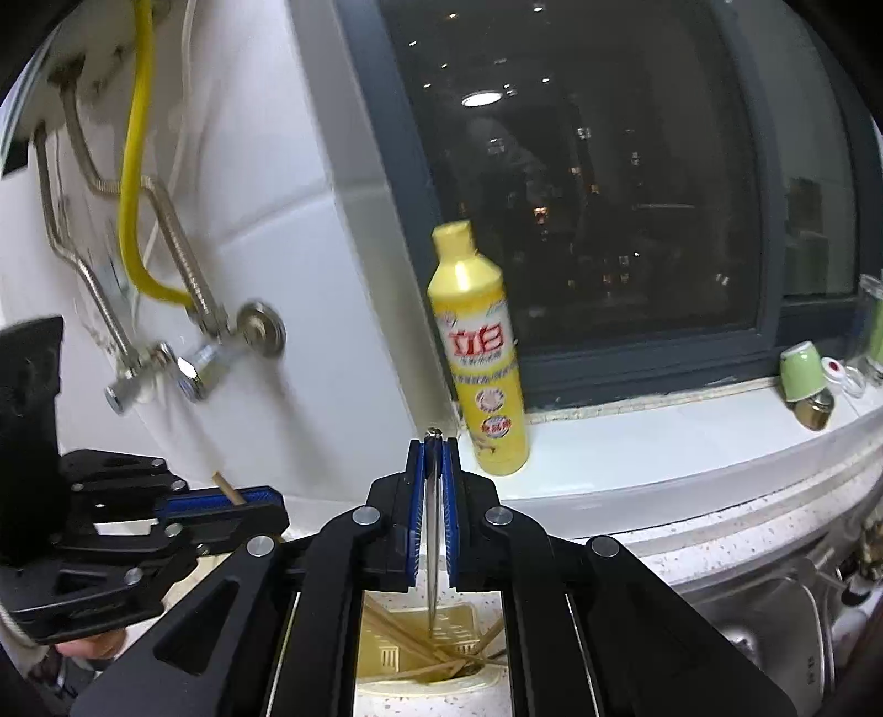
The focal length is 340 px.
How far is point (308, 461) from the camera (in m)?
0.336
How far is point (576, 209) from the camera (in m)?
0.277
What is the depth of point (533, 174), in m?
0.268
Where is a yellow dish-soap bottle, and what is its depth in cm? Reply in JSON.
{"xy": [467, 297], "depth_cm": 24.0}
